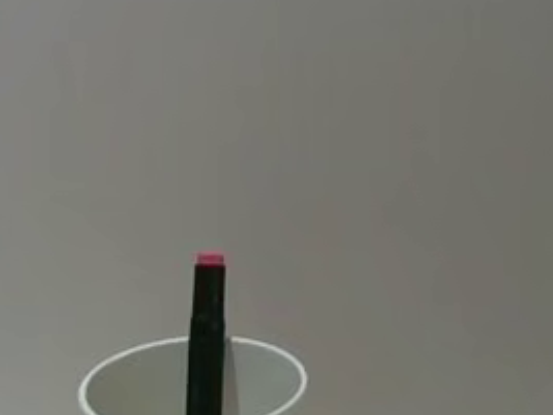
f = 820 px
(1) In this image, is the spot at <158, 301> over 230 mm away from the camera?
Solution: Yes
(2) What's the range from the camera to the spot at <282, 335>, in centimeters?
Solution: 41.1 cm
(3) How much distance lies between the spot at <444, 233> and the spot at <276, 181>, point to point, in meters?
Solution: 0.083 m
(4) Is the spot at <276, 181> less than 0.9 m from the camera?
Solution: Yes
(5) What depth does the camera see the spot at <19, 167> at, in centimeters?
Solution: 44.1 cm
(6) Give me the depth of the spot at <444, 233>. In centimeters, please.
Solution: 37.0 cm
